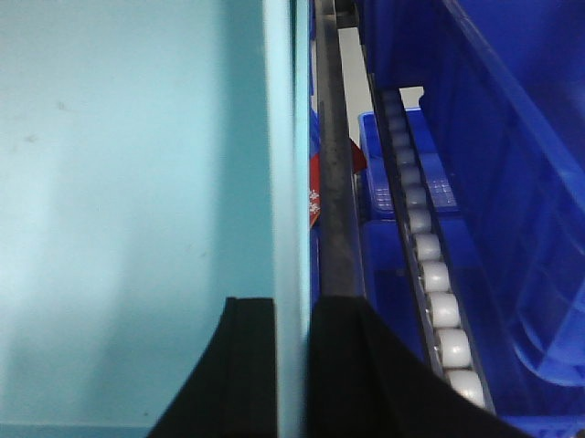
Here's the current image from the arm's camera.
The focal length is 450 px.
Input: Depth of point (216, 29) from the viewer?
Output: 23.8 cm
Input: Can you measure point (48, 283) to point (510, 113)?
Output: 32.8 cm
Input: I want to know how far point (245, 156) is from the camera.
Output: 22.3 cm
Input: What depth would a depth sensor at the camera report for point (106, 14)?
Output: 23.7 cm
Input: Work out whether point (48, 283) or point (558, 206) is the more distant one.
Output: point (558, 206)
